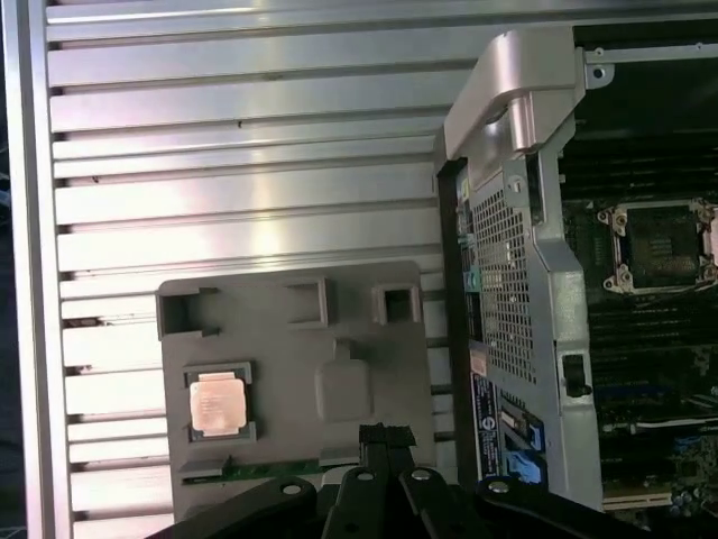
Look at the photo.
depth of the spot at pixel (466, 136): 0.27m
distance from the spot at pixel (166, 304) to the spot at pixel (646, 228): 0.39m
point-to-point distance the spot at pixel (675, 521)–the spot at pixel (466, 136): 0.35m
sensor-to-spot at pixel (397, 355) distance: 0.36m
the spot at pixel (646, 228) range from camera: 0.36m
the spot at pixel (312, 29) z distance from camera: 0.38m
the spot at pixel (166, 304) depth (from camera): 0.33m
